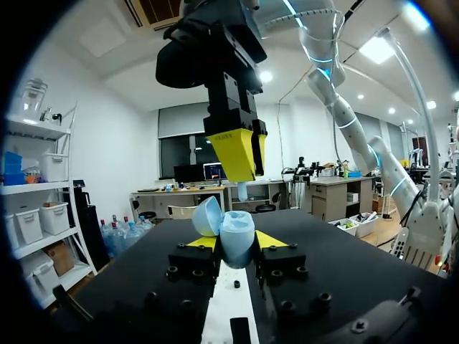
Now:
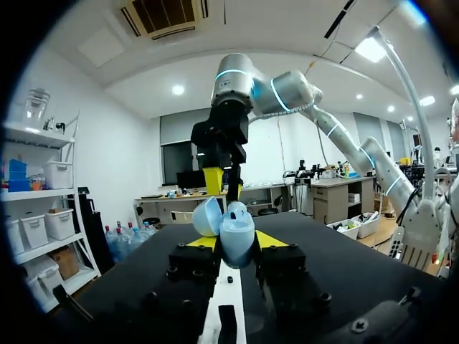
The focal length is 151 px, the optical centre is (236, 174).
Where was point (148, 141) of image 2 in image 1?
[145, 134]
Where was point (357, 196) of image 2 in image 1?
[356, 195]
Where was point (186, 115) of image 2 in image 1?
[186, 108]
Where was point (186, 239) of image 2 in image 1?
[185, 239]
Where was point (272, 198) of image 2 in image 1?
[270, 195]
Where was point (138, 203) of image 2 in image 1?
[134, 197]
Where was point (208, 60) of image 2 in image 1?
hidden
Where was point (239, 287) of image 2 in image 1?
[247, 291]
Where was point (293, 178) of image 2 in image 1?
[292, 175]
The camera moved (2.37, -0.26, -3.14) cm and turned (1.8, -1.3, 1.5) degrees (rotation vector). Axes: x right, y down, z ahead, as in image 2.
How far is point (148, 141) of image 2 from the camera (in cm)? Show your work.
Match in image 1: (145, 134)
Lens distortion: too large to triangulate
Depth ≈ 288.6 cm
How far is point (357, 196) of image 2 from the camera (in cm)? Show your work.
Match in image 1: (356, 195)
Lens distortion: too large to triangulate
Depth ≈ 161.9 cm
